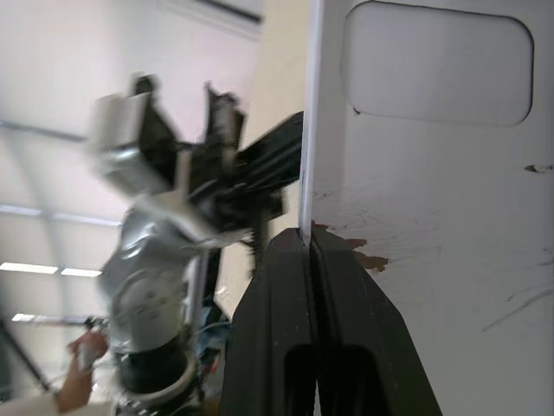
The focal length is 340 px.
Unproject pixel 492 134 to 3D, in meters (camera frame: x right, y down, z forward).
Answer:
(0.071, -0.023, 0.109)

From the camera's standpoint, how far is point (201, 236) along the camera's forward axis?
0.704 feet

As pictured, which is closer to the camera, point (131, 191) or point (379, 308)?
point (379, 308)

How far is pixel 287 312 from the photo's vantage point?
0.063m

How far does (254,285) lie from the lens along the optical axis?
0.071 metres

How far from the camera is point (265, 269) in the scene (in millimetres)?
73

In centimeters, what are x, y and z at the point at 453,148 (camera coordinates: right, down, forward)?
(5.7, -1.9, 10.7)

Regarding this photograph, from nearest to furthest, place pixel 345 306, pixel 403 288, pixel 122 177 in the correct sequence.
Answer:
pixel 345 306 < pixel 403 288 < pixel 122 177

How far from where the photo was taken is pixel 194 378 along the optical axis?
27.4 cm

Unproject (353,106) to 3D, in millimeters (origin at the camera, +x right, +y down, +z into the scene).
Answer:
(25, -31, 106)

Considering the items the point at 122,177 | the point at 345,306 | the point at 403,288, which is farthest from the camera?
the point at 122,177

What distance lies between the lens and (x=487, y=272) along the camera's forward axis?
10.4 centimetres

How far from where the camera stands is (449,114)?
108 millimetres

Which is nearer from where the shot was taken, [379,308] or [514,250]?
[379,308]

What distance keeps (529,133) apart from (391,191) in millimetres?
52

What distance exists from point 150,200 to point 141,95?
5.7cm

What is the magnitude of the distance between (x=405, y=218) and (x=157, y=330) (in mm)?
212

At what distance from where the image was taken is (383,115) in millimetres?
106

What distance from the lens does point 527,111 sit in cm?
11.1

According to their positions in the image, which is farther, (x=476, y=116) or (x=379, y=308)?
(x=476, y=116)

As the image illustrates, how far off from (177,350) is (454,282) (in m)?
0.227

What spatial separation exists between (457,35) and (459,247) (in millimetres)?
68

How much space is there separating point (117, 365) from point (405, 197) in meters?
0.249
